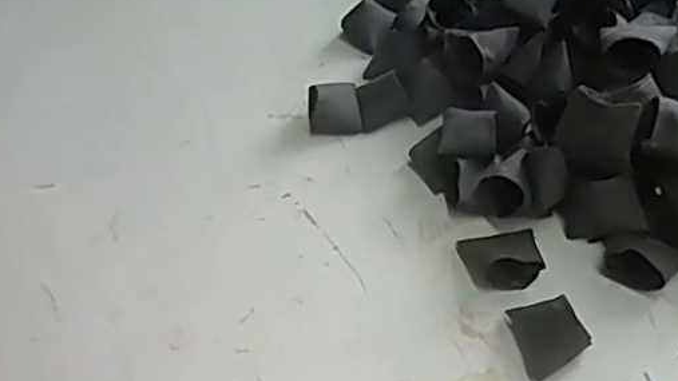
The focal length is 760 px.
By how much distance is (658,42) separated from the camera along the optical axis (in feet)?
1.500

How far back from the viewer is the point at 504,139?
49.6cm

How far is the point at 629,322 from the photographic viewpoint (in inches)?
16.67

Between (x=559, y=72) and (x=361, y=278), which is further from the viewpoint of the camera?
(x=559, y=72)

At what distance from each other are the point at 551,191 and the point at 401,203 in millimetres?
94

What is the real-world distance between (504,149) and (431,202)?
0.197 feet

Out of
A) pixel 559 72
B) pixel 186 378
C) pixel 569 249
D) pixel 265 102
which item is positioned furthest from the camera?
pixel 265 102

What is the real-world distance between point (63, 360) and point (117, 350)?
0.099 feet

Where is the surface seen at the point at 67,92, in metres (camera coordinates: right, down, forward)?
(-0.220, -0.079, 0.613)

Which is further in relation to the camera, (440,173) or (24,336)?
(440,173)

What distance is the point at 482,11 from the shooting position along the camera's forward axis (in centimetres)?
53.2

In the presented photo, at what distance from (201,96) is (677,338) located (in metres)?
0.361

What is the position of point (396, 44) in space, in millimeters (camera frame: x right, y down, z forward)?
(43, -109, 570)

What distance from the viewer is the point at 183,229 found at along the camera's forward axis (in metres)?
0.484

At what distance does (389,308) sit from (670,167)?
0.575ft

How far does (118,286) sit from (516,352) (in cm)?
23.6

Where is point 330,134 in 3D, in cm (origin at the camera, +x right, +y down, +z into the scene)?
(-0.6, -3.9, 53.3)

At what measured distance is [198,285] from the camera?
0.457 m

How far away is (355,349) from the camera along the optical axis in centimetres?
42.3

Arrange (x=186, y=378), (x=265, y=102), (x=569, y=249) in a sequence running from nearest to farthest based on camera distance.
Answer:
(x=186, y=378), (x=569, y=249), (x=265, y=102)

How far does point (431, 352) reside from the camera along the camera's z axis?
420 mm

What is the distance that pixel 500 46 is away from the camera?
50.9 centimetres

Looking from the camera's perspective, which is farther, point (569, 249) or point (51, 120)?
point (51, 120)
